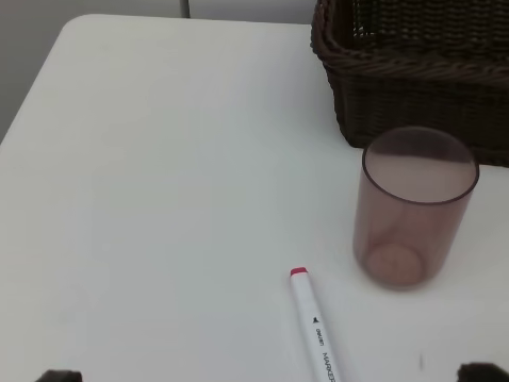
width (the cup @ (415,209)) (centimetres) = 5.8
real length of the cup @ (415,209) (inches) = 3.9
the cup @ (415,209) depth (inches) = 13.5
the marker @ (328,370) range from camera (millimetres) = 359
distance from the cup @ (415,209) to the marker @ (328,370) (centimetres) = 10.1
